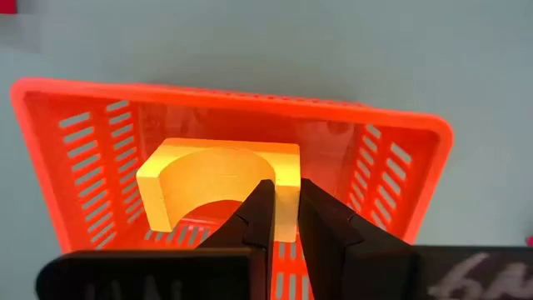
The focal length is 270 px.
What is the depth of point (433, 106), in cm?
13.7
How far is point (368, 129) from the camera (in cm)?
14.0
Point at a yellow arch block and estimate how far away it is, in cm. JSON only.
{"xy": [198, 172], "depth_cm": 11.8}
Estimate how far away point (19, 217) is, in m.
0.206
